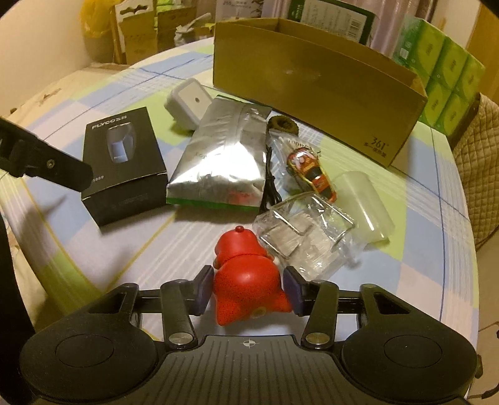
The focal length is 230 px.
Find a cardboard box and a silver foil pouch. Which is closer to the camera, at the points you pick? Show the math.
Cardboard box: pixel (323, 79), depth: about 26.8 cm
Silver foil pouch: pixel (220, 168), depth: about 19.6 cm
Comparison: 19.6 < 26.8
Answer: silver foil pouch
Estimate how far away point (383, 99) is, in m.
0.24
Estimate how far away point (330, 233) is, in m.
0.19
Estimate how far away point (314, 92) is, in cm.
29.1
